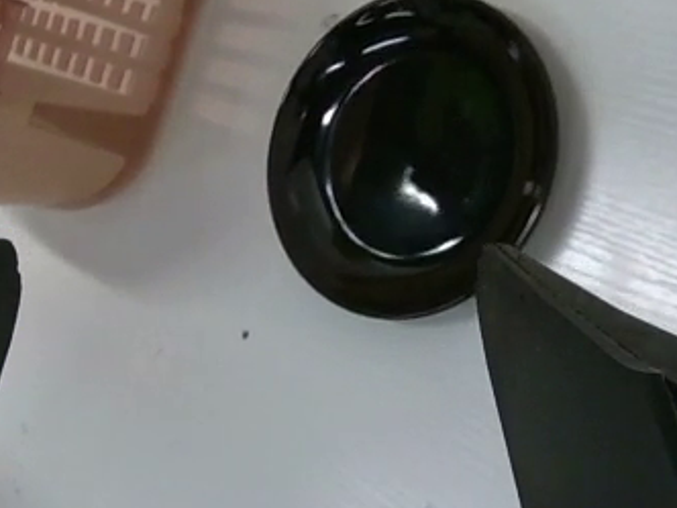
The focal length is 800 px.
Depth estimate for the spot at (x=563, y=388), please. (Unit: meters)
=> The range from the camera to the spot at (x=563, y=388) is 0.110 m.
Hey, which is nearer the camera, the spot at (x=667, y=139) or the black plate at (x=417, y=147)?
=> Between the black plate at (x=417, y=147) and the spot at (x=667, y=139), the nearer to the camera turns out to be the spot at (x=667, y=139).
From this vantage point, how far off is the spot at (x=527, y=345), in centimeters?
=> Measured from the camera, the spot at (x=527, y=345) is 12.4 cm away.
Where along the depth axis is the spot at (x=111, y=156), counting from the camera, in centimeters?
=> The distance between the lens and the spot at (x=111, y=156) is 46.6 cm.
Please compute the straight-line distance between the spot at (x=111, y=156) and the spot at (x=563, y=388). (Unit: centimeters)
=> The straight-line distance between the spot at (x=111, y=156) and the spot at (x=563, y=388) is 40.0 cm.
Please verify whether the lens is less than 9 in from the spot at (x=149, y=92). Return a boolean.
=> False
